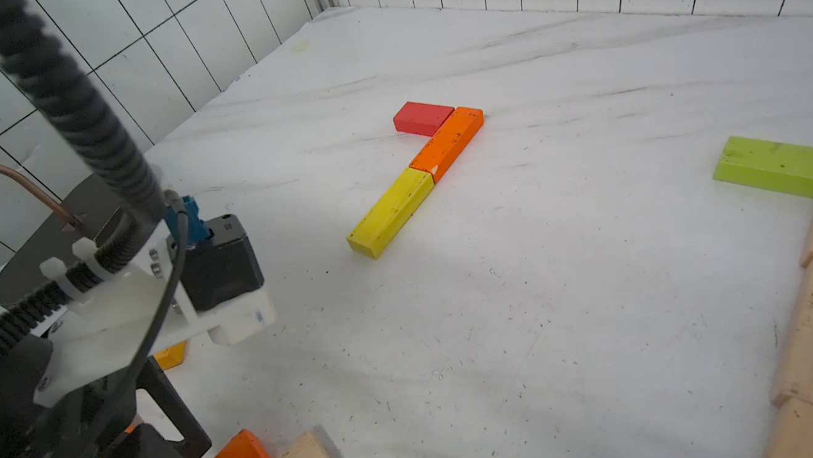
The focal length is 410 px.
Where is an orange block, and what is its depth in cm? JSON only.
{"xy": [440, 152], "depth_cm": 37.9}
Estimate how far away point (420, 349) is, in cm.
28.3
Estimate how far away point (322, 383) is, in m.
0.29
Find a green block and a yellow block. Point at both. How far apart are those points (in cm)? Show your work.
Green block: pixel (780, 167), depth ≈ 27.3 cm
Yellow block: pixel (374, 231), depth ≈ 34.0 cm
Difference across the image ≈ 27.7 cm
Depth difference = 34.0 - 27.3 = 6.7 cm
Distance = √(difference across the image² + depth difference²) = √(27.7² + 6.7²) = 28.5 cm
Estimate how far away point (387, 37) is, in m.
0.59
